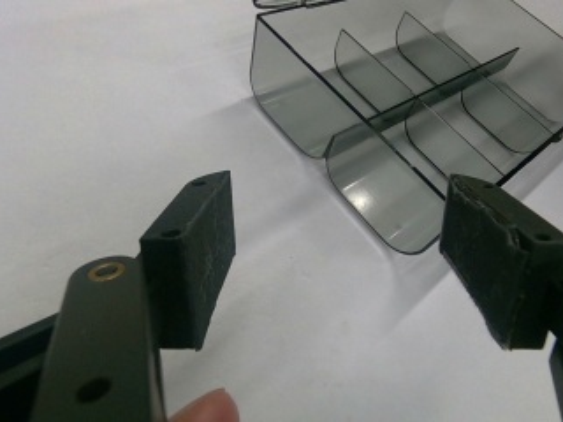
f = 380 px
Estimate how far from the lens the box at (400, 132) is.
209 mm.
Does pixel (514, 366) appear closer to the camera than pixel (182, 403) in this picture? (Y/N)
N.
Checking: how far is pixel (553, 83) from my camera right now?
235 mm.
